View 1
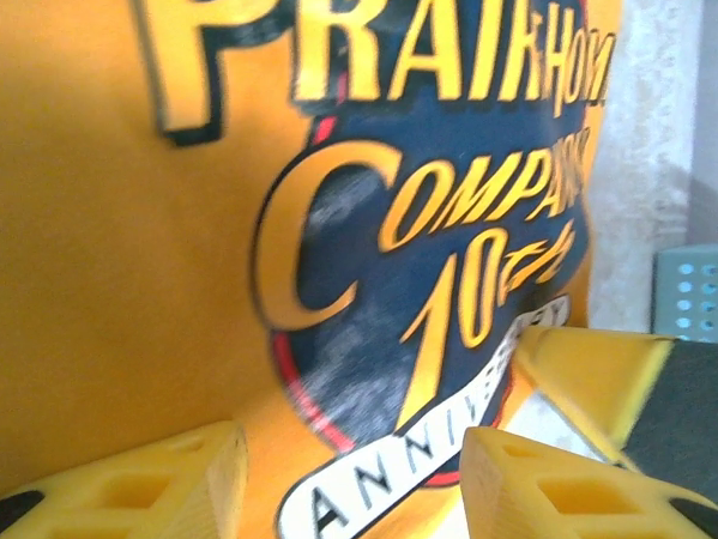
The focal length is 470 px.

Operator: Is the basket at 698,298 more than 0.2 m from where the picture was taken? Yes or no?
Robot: Yes
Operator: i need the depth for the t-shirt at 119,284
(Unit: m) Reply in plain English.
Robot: Roughly 0.073 m.
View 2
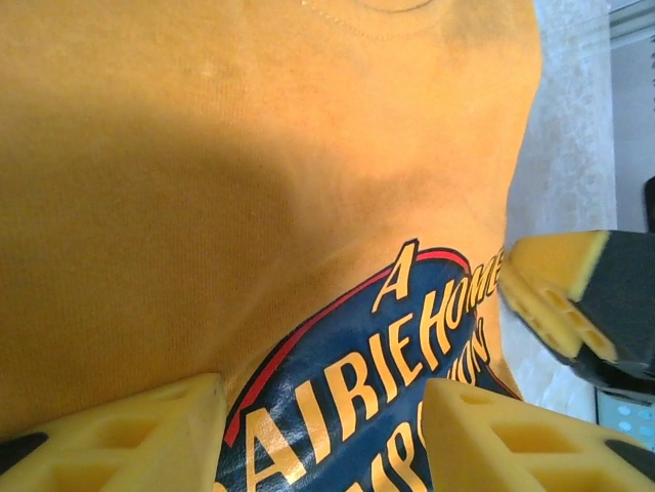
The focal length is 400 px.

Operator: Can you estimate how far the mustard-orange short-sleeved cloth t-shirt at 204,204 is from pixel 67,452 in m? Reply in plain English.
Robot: I get 0.053 m.
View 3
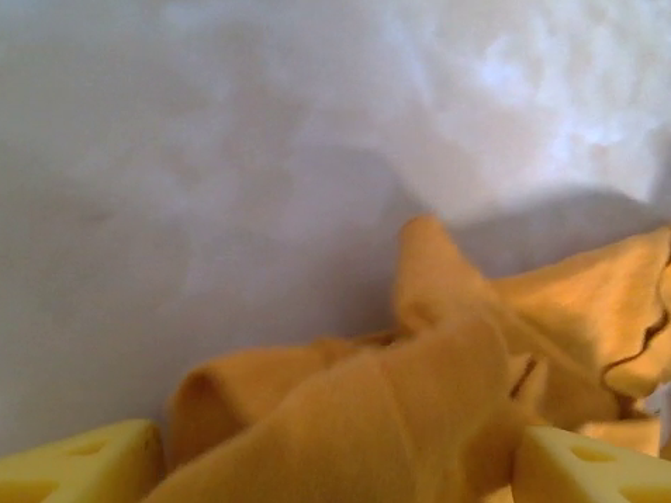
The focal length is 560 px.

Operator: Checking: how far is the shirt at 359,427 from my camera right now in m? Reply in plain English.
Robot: Estimated at 0.079 m.
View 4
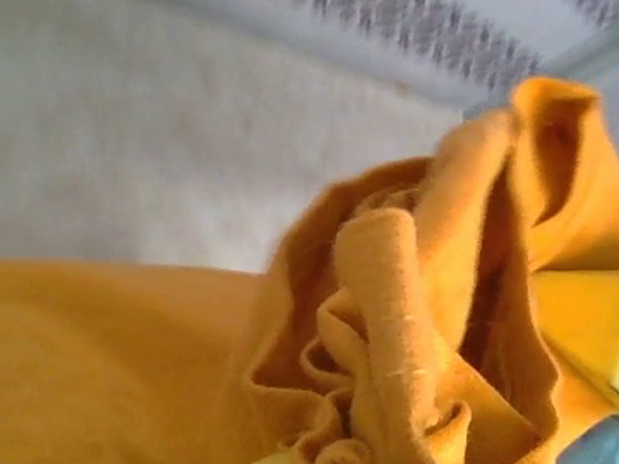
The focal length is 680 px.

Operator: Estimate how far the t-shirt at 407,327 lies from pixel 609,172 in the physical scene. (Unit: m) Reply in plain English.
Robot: They're about 0.131 m apart.
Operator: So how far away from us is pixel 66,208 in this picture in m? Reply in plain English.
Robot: About 0.341 m.
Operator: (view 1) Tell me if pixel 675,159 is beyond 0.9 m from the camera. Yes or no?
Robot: No
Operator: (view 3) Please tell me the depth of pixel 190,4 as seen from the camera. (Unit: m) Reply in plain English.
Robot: It's about 0.097 m away.
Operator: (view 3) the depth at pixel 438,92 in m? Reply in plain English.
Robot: The depth is 0.132 m.
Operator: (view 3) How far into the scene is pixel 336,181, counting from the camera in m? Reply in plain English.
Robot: Maybe 0.117 m.
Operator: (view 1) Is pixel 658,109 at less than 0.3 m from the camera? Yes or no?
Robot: No
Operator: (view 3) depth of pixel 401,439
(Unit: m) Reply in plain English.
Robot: About 0.081 m from the camera.
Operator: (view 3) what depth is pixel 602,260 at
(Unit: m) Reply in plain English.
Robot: Roughly 0.149 m from the viewpoint.
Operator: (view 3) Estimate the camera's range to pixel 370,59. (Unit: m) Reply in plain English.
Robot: About 0.120 m.
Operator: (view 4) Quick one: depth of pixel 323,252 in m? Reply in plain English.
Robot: Roughly 0.138 m.
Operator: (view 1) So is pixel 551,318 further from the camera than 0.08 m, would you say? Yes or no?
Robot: Yes
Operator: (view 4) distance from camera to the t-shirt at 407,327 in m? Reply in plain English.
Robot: About 0.086 m.
